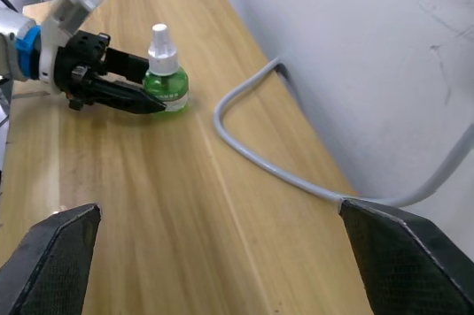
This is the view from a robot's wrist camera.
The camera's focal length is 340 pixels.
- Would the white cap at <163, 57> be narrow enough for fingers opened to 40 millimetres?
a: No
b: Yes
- b: Yes
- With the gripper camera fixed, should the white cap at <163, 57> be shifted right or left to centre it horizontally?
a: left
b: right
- b: right
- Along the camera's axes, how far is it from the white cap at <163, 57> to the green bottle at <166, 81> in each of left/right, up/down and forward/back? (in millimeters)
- Right: 2 millimetres, then down: 19 millimetres, then forward: 11 millimetres.
